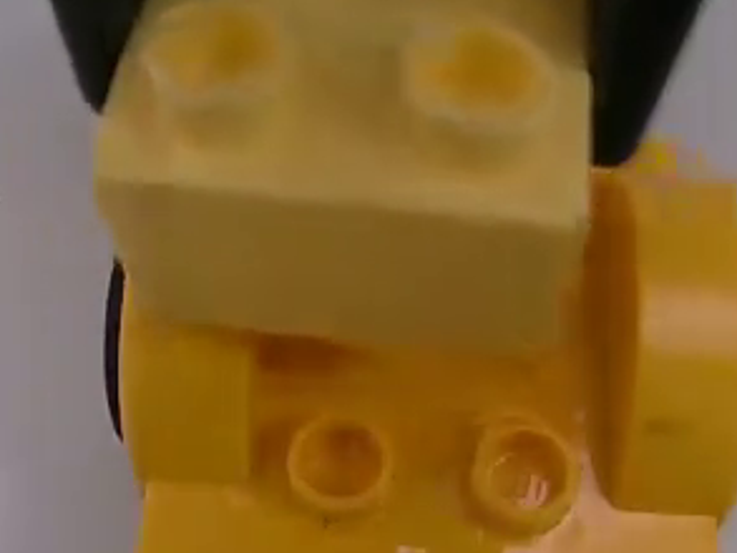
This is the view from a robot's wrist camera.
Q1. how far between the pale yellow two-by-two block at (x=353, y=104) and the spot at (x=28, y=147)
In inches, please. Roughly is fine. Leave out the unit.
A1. 3

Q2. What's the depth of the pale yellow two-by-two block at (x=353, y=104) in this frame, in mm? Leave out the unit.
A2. 68

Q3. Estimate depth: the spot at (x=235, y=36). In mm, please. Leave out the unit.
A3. 69

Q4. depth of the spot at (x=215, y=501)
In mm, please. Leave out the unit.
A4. 87

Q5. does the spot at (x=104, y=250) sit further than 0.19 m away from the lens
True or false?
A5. false

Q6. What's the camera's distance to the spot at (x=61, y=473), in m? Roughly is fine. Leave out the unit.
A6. 0.11

